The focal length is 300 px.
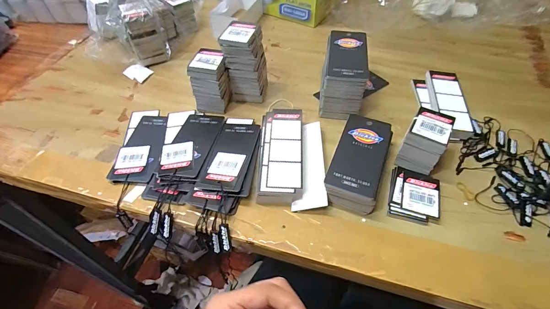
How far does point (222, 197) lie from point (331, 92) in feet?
0.612

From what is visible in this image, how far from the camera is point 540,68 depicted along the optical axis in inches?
18.30

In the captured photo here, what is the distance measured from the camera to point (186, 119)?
0.391 metres

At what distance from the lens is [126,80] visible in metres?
0.453

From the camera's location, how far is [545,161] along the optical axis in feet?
1.118

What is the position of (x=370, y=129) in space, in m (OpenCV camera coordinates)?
(0.109, -0.028, 0.338)

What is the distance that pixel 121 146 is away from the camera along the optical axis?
36.4 centimetres

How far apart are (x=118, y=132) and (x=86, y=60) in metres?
0.183

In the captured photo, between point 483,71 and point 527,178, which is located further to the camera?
point 483,71

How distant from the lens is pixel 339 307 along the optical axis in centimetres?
48.7

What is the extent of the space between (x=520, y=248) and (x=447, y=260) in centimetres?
7.3

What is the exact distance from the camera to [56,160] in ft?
1.162

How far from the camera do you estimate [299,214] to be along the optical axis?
0.308 metres

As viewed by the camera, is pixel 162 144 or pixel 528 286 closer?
pixel 528 286

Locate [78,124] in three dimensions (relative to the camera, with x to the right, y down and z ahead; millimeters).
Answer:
(-260, -40, 392)

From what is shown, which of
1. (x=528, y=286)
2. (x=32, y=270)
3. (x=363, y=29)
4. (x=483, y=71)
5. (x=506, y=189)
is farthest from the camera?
(x=32, y=270)

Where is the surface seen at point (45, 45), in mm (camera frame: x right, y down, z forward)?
(-409, -195, 530)

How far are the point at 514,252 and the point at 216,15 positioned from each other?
53.6 cm

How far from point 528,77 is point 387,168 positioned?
309 millimetres

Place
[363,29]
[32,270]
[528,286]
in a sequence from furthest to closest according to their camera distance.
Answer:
[32,270] → [363,29] → [528,286]

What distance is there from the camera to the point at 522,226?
295 millimetres

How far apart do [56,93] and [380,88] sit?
1.541 feet

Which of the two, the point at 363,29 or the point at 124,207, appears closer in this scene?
the point at 124,207
